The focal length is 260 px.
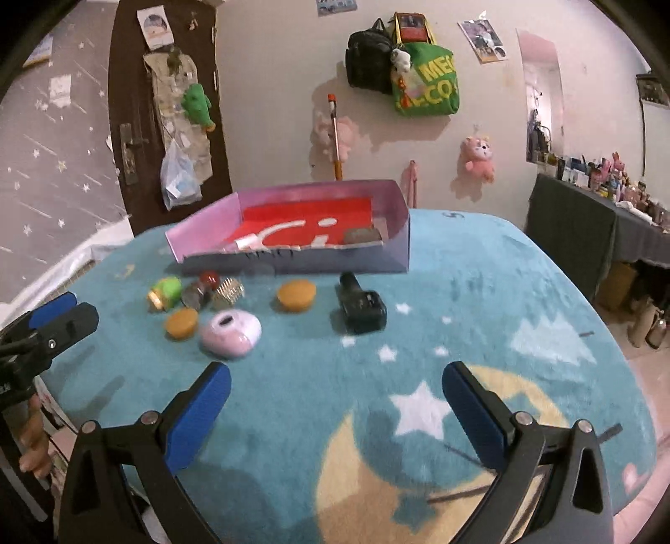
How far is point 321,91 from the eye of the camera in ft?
3.397

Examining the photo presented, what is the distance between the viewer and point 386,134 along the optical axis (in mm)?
1120

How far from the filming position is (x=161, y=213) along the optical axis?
0.880 m

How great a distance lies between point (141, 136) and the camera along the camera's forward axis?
665 mm

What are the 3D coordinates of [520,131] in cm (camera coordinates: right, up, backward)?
(101.2, 87.0, -92.4)

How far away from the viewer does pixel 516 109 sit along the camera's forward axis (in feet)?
2.806

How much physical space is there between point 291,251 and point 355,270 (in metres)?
0.073

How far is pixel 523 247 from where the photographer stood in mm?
315

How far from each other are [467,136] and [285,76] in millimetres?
1015

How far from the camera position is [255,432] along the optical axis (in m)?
0.138

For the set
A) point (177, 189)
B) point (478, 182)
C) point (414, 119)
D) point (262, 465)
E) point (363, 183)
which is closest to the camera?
point (262, 465)

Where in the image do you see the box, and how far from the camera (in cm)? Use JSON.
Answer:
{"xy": [292, 226], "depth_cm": 44.0}

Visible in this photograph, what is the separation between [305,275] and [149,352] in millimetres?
194

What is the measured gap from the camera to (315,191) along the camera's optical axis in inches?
17.67

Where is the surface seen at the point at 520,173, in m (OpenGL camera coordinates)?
(1.047, 0.664, -1.058)

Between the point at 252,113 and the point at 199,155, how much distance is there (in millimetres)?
404

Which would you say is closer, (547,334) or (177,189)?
(547,334)

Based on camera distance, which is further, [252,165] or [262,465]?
[252,165]
